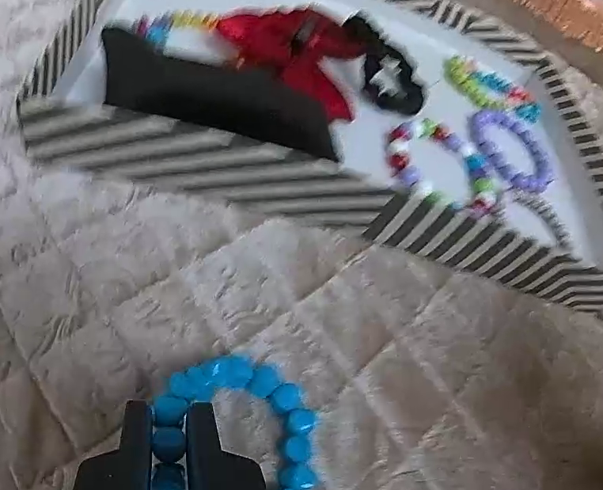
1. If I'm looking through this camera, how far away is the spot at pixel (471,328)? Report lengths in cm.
I'd say 20.8 centimeters.
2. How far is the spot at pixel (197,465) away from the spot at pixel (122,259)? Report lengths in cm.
They're about 10.0 centimeters apart.
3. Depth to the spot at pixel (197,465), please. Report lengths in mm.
It's about 88 millimeters away.
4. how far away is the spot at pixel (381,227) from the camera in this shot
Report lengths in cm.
20.5 centimeters or so.
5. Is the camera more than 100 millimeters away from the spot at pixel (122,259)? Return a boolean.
true
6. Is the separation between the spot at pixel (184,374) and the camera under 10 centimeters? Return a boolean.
false
